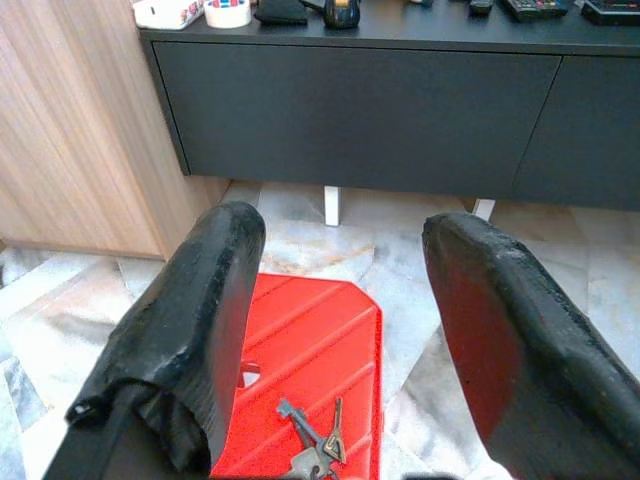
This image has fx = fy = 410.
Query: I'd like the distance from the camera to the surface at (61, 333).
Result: It's about 94.6 centimeters away.
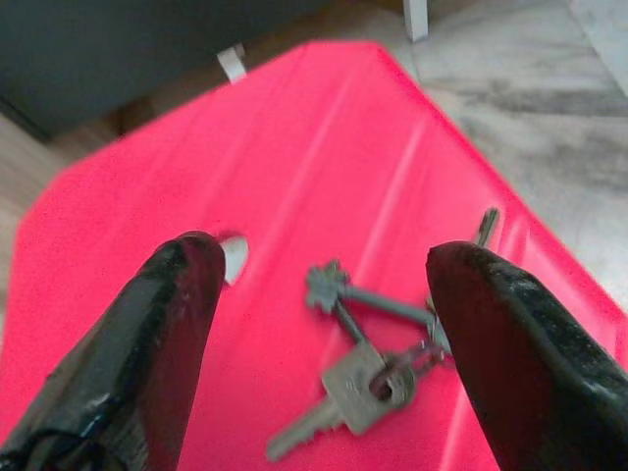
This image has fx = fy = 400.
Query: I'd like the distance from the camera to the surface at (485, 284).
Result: It's about 7.5 centimeters away.
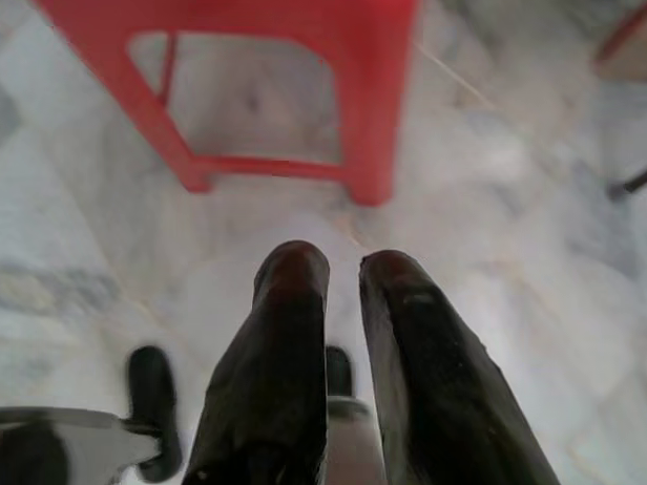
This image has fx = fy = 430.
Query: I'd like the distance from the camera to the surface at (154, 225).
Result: It's about 67.7 centimeters away.
